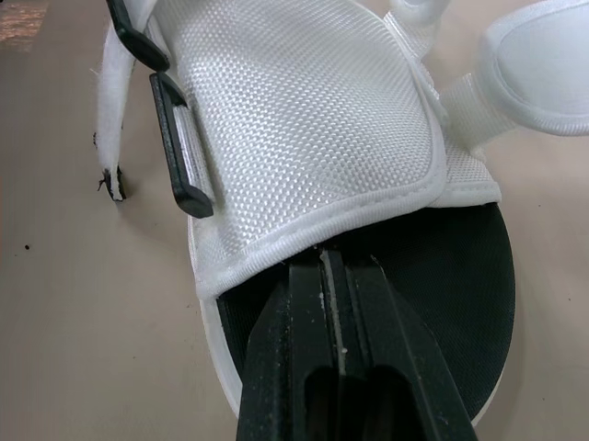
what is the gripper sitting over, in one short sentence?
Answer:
the gripper is over the dark insole of the white sandal.
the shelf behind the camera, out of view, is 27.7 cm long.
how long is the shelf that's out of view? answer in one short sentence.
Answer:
the shelf is 27.7 cm long.
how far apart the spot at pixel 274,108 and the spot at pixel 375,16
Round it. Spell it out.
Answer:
three inches
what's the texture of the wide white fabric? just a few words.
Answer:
a woven, bumpy mesh
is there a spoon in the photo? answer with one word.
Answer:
no
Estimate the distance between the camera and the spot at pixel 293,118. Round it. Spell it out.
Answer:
four inches
